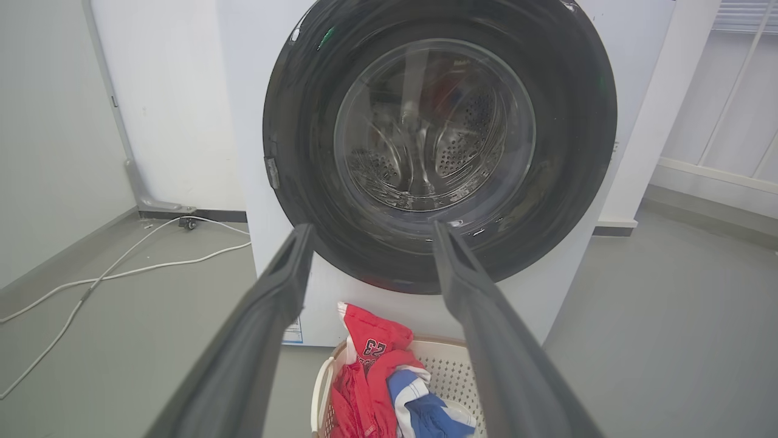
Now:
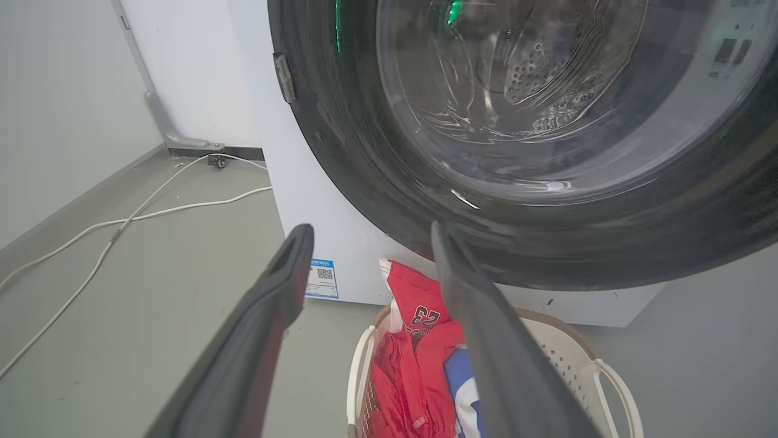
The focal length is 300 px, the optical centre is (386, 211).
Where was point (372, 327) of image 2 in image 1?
[331, 358]
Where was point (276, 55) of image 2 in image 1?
[265, 158]
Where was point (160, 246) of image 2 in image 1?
[131, 304]
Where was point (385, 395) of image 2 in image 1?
[342, 413]
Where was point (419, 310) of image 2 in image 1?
[369, 342]
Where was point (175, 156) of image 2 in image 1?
[145, 218]
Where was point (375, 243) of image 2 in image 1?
[334, 289]
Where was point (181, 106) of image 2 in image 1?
[158, 173]
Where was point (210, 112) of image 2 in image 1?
[185, 179]
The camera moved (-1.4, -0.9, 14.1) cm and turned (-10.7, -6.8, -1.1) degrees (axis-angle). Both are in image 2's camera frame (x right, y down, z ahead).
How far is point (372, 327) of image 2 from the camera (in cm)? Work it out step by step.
In image 1: (331, 358)
Lens distortion: small
With the camera's turn undone = (331, 358) rotated by (10.7, 6.8, 1.1) degrees = (368, 291)
Disparity in y = 291 - 327 = -36 px
Pixels from centre = 291 - 211 = 80 px
Depth = (focal length * move down - pixels from centre * move ahead) / disparity = (300 * (-0.9) - 80 * 14.1) / (-36) = (-270 - 1128) / (-36) = -1398 / (-36) = 38.8 cm
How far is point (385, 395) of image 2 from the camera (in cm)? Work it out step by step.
In image 1: (342, 413)
Lens distortion: small
With the camera's turn undone = (342, 413) rotated by (10.7, 6.8, 1.1) degrees = (378, 338)
Disparity in y = 338 - 395 = -57 px
Pixels from centre = 338 - 211 = 127 px
Depth = (focal length * move down - pixels from centre * move ahead) / disparity = (300 * (-0.9) - 127 * 14.1) / (-57) = (-270 - 1790.7) / (-57) = -2060.7 / (-57) = 36.2 cm
